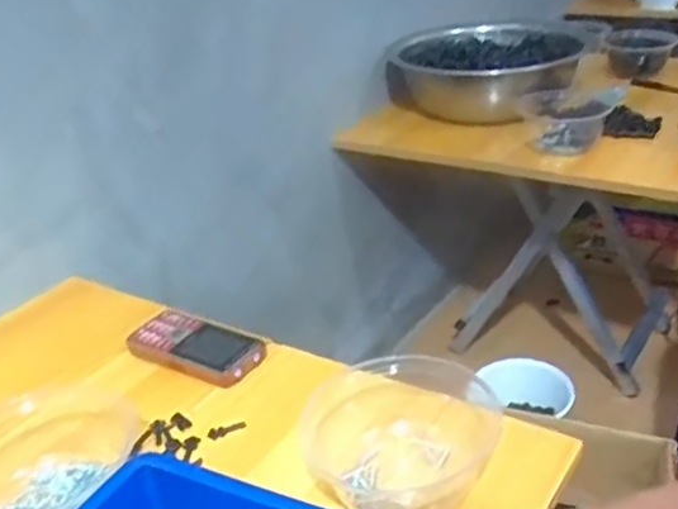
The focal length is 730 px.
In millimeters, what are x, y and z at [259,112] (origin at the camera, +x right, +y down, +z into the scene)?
(-125, -225, 1184)

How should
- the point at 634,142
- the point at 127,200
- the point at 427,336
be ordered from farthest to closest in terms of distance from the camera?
the point at 427,336 > the point at 634,142 > the point at 127,200

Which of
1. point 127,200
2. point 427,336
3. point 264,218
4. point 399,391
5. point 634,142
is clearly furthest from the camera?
point 427,336

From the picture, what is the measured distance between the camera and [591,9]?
208.9cm

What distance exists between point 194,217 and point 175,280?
3.74 inches

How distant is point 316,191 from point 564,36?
0.540 metres

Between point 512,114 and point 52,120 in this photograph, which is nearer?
point 52,120

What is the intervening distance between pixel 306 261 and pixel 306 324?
11.2 centimetres

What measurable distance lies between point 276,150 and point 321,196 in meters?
0.129

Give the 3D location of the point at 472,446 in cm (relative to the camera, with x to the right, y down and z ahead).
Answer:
(9.7, 14.1, 52.6)

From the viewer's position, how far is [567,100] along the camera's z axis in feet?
3.720

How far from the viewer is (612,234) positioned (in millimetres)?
1623

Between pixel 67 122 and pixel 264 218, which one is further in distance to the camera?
pixel 264 218

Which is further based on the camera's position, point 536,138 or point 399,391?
point 536,138

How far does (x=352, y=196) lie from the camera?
4.453 feet

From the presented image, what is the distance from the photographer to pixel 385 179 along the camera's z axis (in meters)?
1.384

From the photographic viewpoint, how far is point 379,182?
1.390m

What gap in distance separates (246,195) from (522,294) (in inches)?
31.13

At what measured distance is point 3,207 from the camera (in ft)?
2.644

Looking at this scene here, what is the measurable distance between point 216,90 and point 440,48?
0.451 m

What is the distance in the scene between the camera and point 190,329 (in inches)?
27.72

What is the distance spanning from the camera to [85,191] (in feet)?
2.910

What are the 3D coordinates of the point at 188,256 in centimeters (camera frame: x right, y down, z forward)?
(-20.7, 0.3, 103.6)
